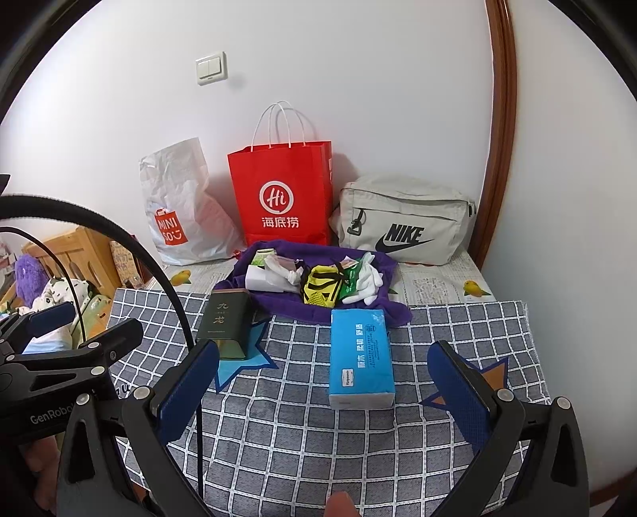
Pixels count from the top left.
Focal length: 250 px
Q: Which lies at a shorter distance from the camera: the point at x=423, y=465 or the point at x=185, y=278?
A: the point at x=423, y=465
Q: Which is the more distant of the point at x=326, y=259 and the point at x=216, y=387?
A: the point at x=326, y=259
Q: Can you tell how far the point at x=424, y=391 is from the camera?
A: 32.6cm
